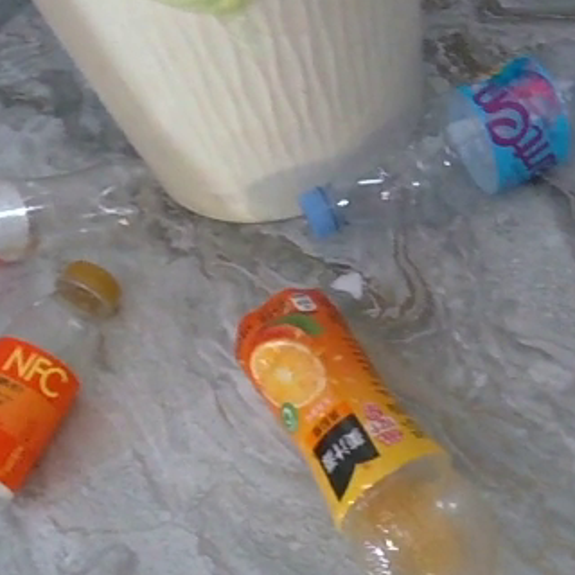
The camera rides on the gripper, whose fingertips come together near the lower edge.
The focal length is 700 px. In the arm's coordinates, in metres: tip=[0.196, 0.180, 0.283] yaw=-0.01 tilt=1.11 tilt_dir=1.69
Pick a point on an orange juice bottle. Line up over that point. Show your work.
Orange juice bottle: pixel (336, 424)
Going straight down, the gripper lands: below the picture
Gap right in the picture ~ -0.030 m
Gap up in the picture ~ 0.127 m
Picture right, in the arm's axes = (cos(yaw), sin(yaw)) = (cos(-0.01), sin(-0.01)) = (1.000, -0.010)
Picture up, in the arm's axes = (-sin(yaw), cos(yaw)) = (0.010, 1.000)
Move = gap right * picture right + gap up * picture up = -0.030 * (1.000, -0.010) + 0.127 * (0.010, 1.000) = (-0.029, 0.127) m
Goal = tip + move = (0.196, 0.180) + (-0.029, 0.127) = (0.167, 0.307) m
Distance to move = sqrt((-0.029)**2 + 0.127**2) = 0.130 m
Lined up to begin with (within 0.02 m)? 0.130 >= 0.02, so no
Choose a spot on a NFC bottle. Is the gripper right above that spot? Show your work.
NFC bottle: pixel (0, 412)
Going straight down, the gripper lands: below the picture
Gap right in the picture ~ -0.219 m
Gap up in the picture ~ 0.160 m
Picture right, in the arm's axes = (cos(yaw), sin(yaw)) = (cos(-0.01), sin(-0.01)) = (1.000, -0.010)
Picture up, in the arm's axes = (-sin(yaw), cos(yaw)) = (0.010, 1.000)
Move = gap right * picture right + gap up * picture up = -0.219 * (1.000, -0.010) + 0.160 * (0.010, 1.000) = (-0.217, 0.162) m
Goal = tip + move = (0.196, 0.180) + (-0.217, 0.162) = (-0.021, 0.342) m
Distance to move = sqrt((-0.217)**2 + 0.162**2) = 0.271 m
Lined up (within 0.02 m)? 0.271 >= 0.02, so no
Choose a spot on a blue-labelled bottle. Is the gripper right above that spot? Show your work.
Blue-labelled bottle: pixel (502, 130)
Going straight down, the gripper lands: below the picture
Gap right in the picture ~ 0.079 m
Gap up in the picture ~ 0.297 m
Picture right, in the arm's axes = (cos(yaw), sin(yaw)) = (cos(-0.01), sin(-0.01)) = (1.000, -0.010)
Picture up, in the arm's axes = (-sin(yaw), cos(yaw)) = (0.010, 1.000)
Move = gap right * picture right + gap up * picture up = 0.079 * (1.000, -0.010) + 0.297 * (0.010, 1.000) = (0.082, 0.296) m
Goal = tip + move = (0.196, 0.180) + (0.082, 0.296) = (0.278, 0.476) m
Distance to move = sqrt(0.082**2 + 0.296**2) = 0.307 m
Lined up (within 0.02 m)? 0.307 >= 0.02, so no
